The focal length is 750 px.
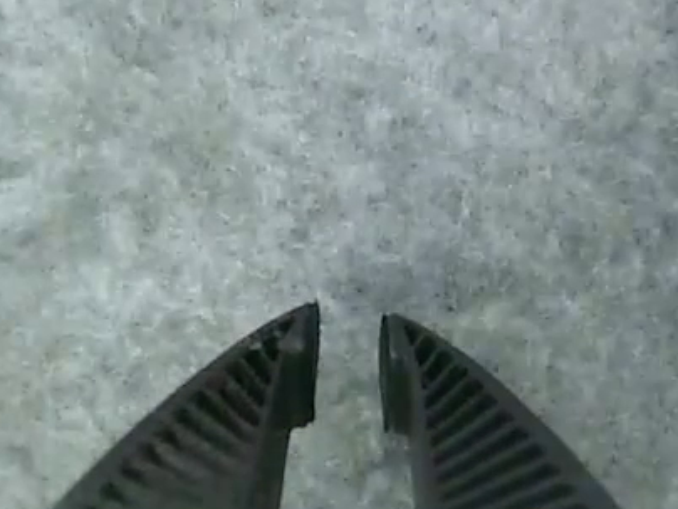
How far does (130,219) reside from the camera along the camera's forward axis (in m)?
0.143

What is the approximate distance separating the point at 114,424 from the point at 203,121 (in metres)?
0.057

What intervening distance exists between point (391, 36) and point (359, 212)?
0.113 ft

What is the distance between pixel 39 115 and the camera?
14.4 cm

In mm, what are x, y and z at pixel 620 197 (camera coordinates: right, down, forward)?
(53, -11, 138)

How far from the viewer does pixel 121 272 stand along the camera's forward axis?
0.142 meters

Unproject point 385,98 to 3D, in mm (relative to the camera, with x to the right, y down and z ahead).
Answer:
(9, -29, 141)

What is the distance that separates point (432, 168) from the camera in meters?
0.140

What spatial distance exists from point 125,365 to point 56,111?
0.159ft

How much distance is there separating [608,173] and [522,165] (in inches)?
0.64

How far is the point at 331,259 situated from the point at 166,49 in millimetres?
50

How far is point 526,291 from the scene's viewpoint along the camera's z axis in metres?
0.138

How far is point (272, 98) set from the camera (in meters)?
0.142

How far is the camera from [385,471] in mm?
138

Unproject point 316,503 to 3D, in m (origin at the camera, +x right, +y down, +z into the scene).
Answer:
(-0.004, 0.044, 0.138)

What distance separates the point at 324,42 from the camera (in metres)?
0.142

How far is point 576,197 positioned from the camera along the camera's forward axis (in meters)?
0.139
